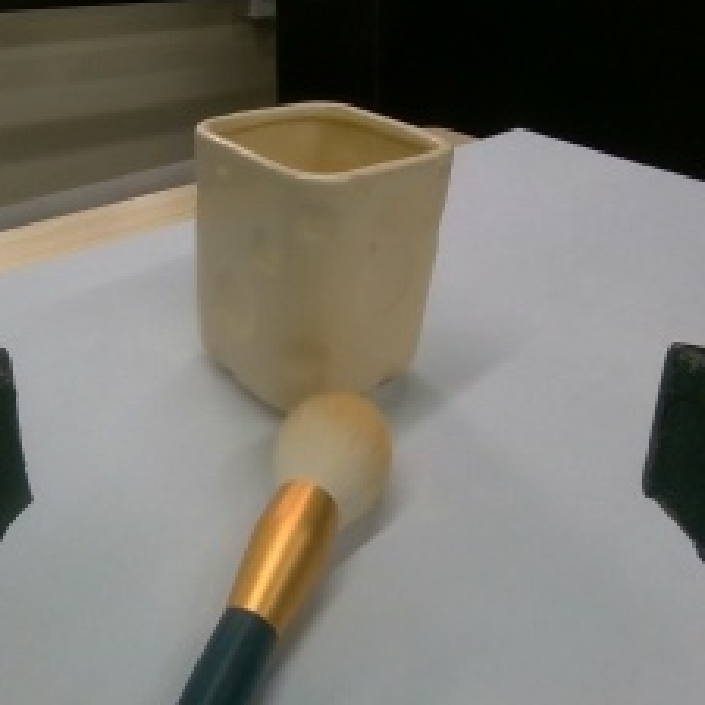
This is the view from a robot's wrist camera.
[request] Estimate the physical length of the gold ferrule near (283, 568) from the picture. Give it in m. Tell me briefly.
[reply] It's about 0.043 m long.
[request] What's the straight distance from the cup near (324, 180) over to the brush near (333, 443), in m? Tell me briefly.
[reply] That's roughly 0.087 m.
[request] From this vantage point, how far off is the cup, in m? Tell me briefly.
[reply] It's about 0.225 m away.
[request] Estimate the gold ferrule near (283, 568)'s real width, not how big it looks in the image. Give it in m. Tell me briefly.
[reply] About 0.024 m, judging by the image.
